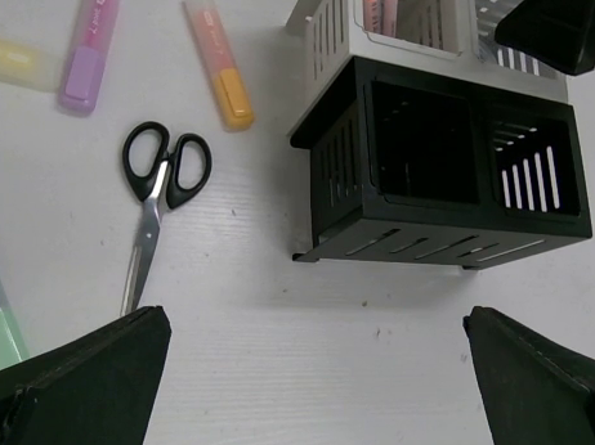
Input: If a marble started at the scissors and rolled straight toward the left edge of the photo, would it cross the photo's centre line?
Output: no
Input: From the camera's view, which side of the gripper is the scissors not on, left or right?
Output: right
